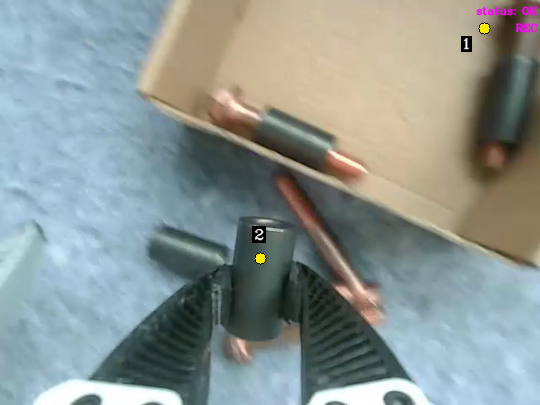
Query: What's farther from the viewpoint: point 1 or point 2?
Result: point 1
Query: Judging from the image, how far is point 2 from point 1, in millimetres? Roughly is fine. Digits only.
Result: 144
